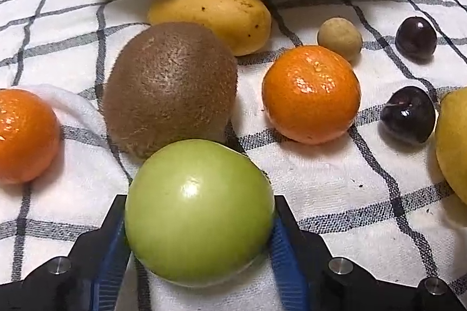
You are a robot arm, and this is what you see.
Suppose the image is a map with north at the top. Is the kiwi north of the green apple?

yes

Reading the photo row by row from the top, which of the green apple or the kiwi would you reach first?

the kiwi

